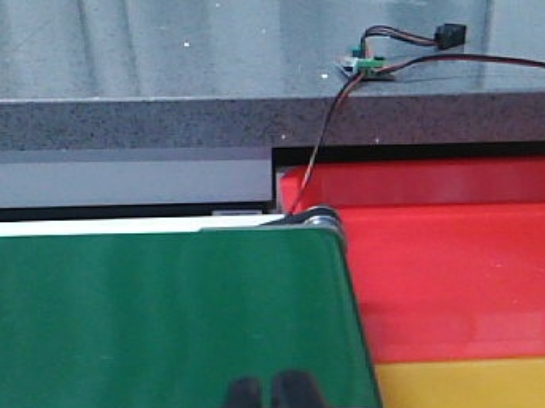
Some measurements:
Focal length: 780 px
**Question:** how far apart the surface at (224, 124) and the surface at (134, 369)
(Unit: m) Number only.
**Answer:** 0.279

**Question:** Depth check: which is nearer the camera, the surface at (224, 124) or the surface at (92, 313)?
**Answer:** surface at (92, 313)

**Question:** I want to know how far the surface at (312, 159) is from the camera. (Unit: m) Number only.
**Answer:** 0.573

**Question:** Taking depth into account, what's the distance between the surface at (92, 313) and the surface at (32, 202)? (Unit: m) Number only.
**Answer:** 0.276

**Question:** What is the distance between the camera and the surface at (32, 202)? (Unit: m) Number only.
**Answer:** 0.601

**Question:** I need to know which is nearer the camera, the surface at (69, 208) or the surface at (272, 372).
**Answer:** surface at (272, 372)

